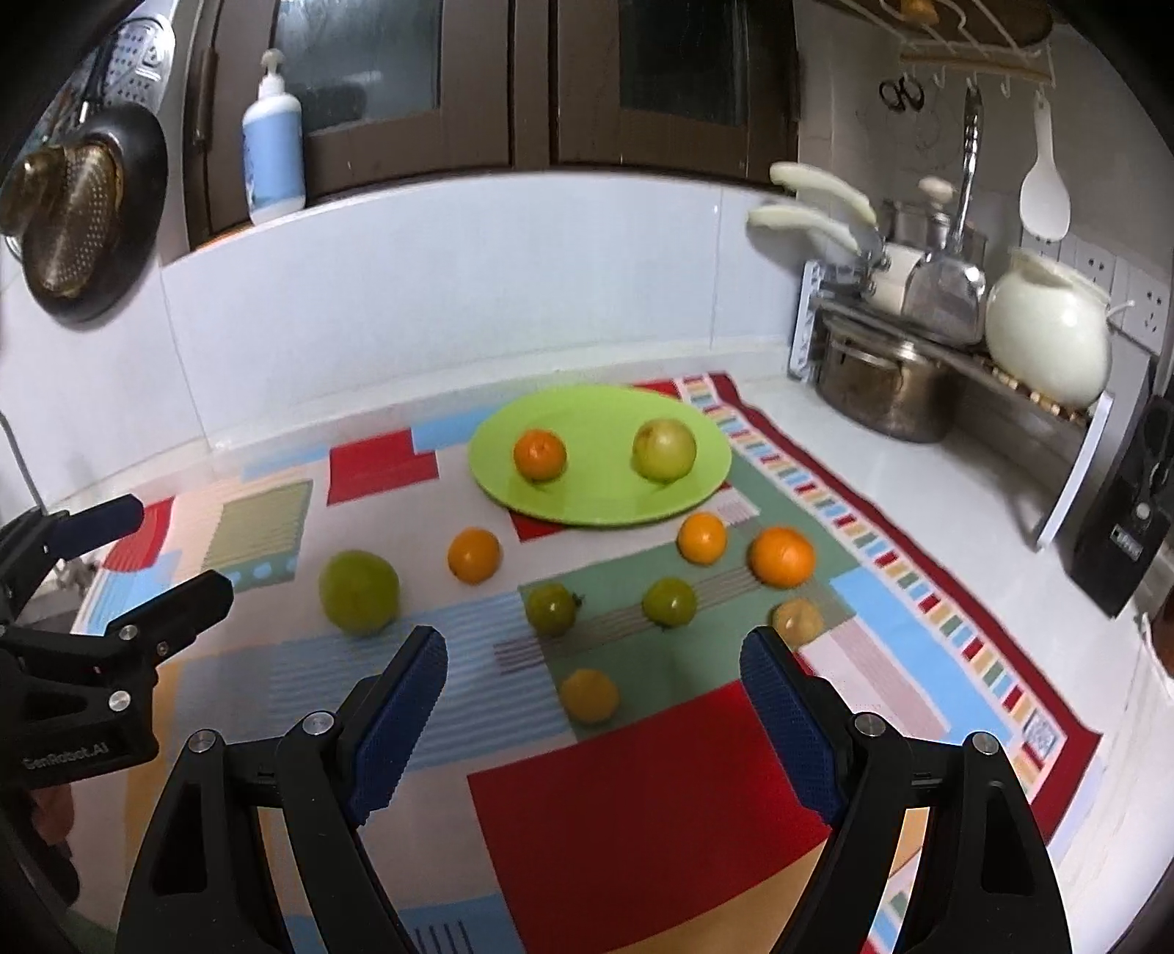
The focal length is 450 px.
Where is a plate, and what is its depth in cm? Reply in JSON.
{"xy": [596, 422], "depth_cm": 42.8}
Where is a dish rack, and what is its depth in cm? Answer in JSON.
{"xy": [817, 299], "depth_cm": 46.7}
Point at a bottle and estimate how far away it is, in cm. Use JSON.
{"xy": [275, 180], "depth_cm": 24.8}
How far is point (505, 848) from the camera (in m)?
0.15
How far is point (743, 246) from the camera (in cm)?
45.1
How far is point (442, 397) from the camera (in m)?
0.42
